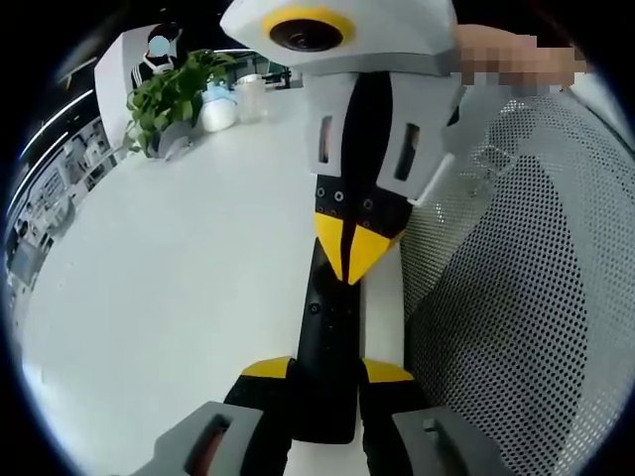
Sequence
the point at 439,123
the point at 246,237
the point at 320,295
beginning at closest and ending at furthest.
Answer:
the point at 439,123
the point at 320,295
the point at 246,237

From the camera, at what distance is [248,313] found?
170 mm

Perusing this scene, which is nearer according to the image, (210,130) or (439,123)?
(439,123)

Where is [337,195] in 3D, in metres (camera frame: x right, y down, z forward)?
(0.007, -0.033, 0.126)

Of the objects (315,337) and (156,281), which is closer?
(315,337)

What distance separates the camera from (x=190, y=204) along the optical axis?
0.896 feet

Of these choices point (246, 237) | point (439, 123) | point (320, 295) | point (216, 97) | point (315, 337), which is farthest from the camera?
point (216, 97)

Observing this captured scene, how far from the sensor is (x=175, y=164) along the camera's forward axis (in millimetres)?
378

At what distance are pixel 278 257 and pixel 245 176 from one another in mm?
184

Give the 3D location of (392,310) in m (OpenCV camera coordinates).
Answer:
(0.056, 0.053, 0.167)

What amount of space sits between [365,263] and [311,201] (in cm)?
14.8

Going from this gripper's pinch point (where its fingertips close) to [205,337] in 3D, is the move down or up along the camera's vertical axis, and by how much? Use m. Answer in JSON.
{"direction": "down", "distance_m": 0.029}

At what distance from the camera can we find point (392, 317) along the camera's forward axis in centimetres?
16.3

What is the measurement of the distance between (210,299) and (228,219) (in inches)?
4.45

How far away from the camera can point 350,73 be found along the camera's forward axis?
8.1 centimetres

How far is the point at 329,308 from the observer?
14.6 cm

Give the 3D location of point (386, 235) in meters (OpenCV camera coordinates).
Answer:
(0.035, -0.008, 0.118)

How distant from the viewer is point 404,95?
0.072 metres

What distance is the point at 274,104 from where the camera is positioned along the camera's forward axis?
2.078 feet

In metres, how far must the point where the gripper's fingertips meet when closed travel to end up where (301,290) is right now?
0.066

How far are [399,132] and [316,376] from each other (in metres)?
0.135

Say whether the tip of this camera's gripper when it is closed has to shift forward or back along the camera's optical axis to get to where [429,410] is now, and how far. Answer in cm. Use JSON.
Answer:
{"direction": "back", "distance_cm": 7.1}

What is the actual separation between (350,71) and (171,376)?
265mm

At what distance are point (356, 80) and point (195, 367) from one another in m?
0.238

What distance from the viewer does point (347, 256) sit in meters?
0.152

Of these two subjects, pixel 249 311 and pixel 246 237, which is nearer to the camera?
pixel 249 311

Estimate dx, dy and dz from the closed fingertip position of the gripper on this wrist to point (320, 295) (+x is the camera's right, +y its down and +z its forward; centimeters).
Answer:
(-0.1, -1.5, 3.6)
